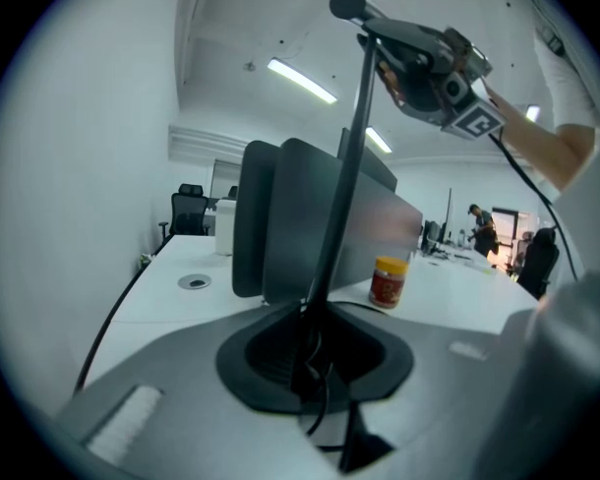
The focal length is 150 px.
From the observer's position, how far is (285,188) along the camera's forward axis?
0.18m

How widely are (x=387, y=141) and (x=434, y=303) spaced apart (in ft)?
15.66

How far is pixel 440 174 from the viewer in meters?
2.76

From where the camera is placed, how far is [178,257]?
0.36 meters

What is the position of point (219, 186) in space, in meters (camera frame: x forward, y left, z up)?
(2.775, 1.672, 1.095)

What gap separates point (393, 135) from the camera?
299.3cm

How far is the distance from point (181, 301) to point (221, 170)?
10.684 ft

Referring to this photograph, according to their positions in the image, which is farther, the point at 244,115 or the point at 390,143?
the point at 390,143

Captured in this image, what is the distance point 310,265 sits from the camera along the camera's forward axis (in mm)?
240

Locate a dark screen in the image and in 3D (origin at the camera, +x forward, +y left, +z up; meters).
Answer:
[285, 219], at (0.196, 0.019, 0.027)

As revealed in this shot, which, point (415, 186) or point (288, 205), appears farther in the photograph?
point (415, 186)

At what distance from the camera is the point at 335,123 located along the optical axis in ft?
9.90

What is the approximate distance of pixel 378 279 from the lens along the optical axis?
0.847 ft

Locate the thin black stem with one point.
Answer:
(337,219)

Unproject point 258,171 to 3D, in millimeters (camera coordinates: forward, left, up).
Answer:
(190, 58, 94)

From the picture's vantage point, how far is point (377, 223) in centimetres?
34.0

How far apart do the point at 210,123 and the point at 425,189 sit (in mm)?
5253

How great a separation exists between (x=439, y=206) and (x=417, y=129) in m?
2.04

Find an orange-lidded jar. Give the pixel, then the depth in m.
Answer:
(389, 281), 0.244 m

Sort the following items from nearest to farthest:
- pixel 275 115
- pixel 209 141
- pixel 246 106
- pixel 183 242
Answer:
pixel 183 242
pixel 209 141
pixel 246 106
pixel 275 115
